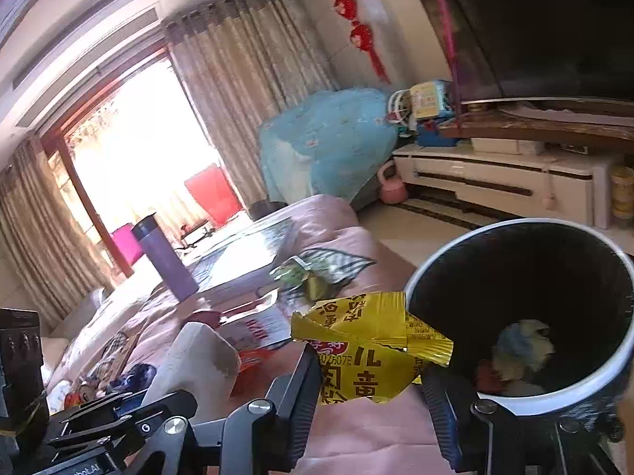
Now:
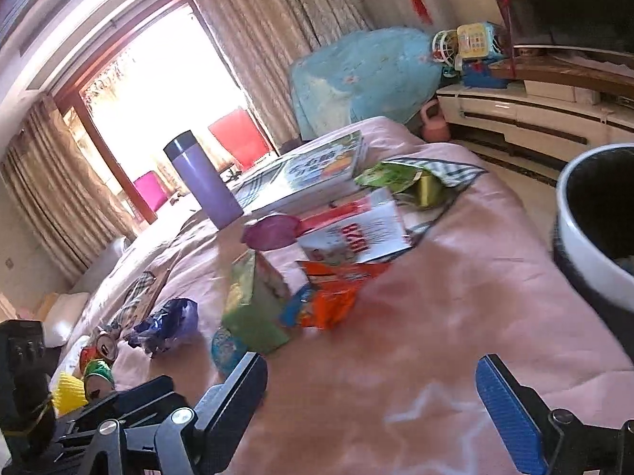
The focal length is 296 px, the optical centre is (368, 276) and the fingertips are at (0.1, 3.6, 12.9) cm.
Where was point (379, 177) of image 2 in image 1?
[288, 272]
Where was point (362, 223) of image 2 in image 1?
[258, 319]
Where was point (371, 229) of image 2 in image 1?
[266, 323]
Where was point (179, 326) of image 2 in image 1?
[142, 386]
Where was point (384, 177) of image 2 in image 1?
[291, 272]
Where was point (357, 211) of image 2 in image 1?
[256, 309]
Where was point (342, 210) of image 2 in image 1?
[249, 306]
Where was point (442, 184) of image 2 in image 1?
[327, 281]
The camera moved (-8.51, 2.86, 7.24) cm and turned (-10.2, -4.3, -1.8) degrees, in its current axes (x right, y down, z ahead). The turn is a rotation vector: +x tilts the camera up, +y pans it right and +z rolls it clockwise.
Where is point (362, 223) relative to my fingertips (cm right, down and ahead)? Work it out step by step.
Same point in image 1: (258, 319)
Lens distortion: too large to triangulate
Estimated depth ≈ 22.0 cm
Right of the camera = (x - centre x) · depth / focal length = (362 - 368) · 22.0 / 296 = -0.4 cm
Down from the camera = (y - centre y) · depth / focal length = (223 - 276) · 22.0 / 296 = -3.9 cm
From the fingertips = (right, down, depth) - fingertips = (-0.4, -3.9, 22.0) - (0.1, 3.6, 12.9) = (-0.5, -7.5, 9.1) cm
Between the fingers? no
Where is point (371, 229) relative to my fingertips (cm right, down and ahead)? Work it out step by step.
Same point in image 1: (266, 323)
Lens distortion: too large to triangulate
Estimated depth ≈ 22.3 cm
Right of the camera = (x - centre x) · depth / focal length = (371 - 368) · 22.3 / 296 = 0.2 cm
Down from the camera = (y - centre y) · depth / focal length = (229 - 276) · 22.3 / 296 = -3.5 cm
From the fingertips = (right, down, depth) - fingertips = (0.2, -3.5, 22.3) - (0.1, 3.6, 12.9) = (0.1, -7.1, 9.4) cm
Between the fingers? no
